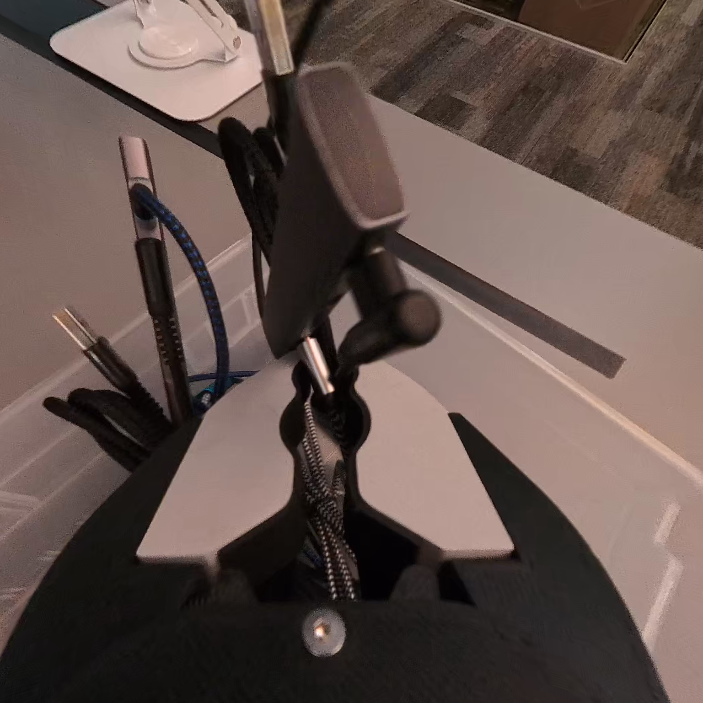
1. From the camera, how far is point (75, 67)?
Approx. 0.399 m.
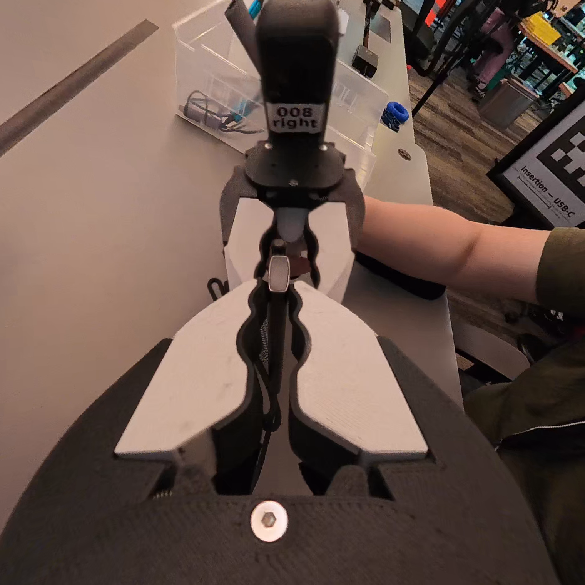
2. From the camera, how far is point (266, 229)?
Approx. 0.207 m.
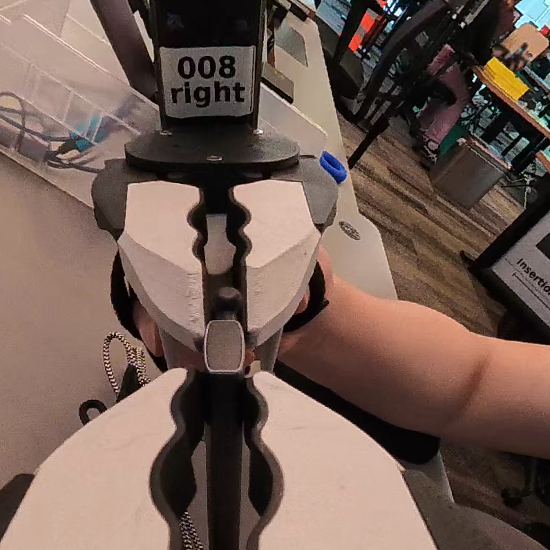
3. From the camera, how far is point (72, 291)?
Approx. 0.381 m.
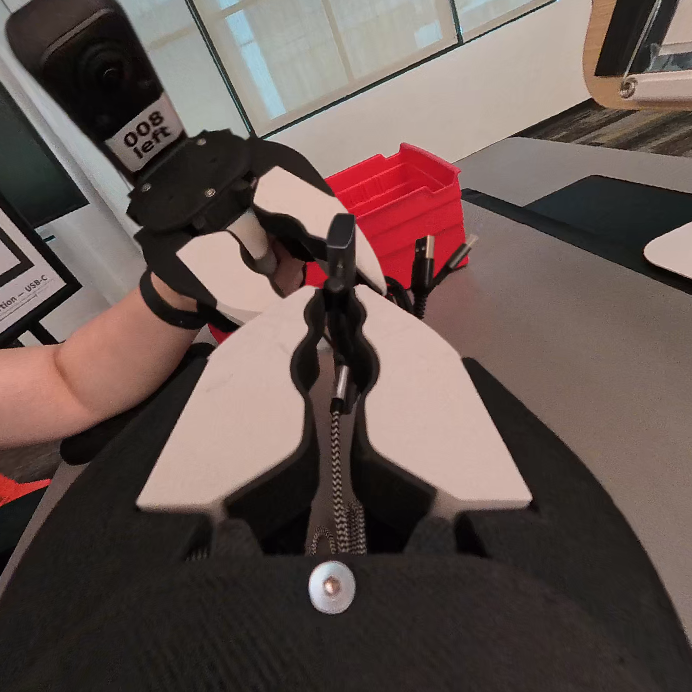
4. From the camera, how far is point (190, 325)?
Approx. 0.334 m.
